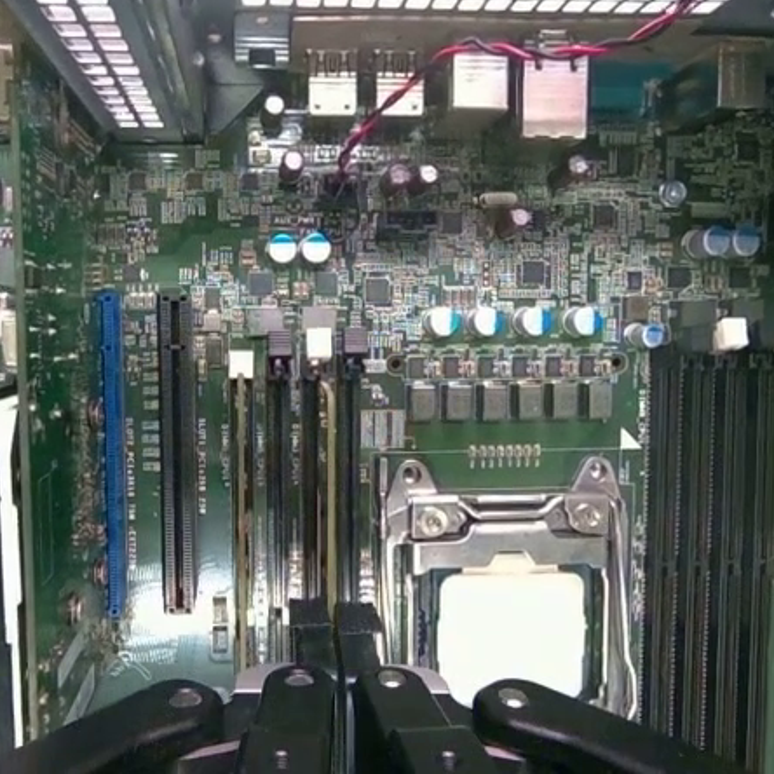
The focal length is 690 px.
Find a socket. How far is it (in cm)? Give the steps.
Position in the image: (511, 626)
Endpoints: (405, 586), (628, 586)
Span in the image = 628 − 405 = 223 px
Physical span ≈ 6.6 cm
Distance from the camera = focal length × physical span ÷ span in the image = 690 × 6.6 ÷ 223 = 20.4 cm
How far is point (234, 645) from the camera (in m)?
0.202
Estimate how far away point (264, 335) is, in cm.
19.6
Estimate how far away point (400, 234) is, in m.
0.199
